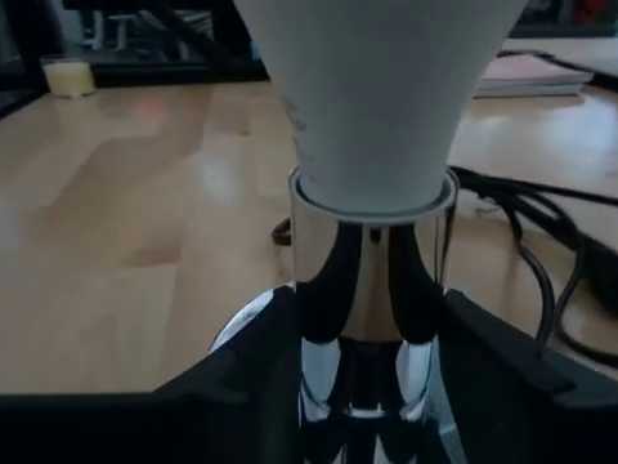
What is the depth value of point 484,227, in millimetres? 240 mm
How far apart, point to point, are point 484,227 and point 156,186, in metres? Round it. 0.23 m
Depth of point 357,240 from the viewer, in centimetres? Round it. 8 cm
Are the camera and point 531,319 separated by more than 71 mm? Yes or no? yes
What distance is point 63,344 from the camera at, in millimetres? 172 mm
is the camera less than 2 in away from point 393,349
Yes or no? no
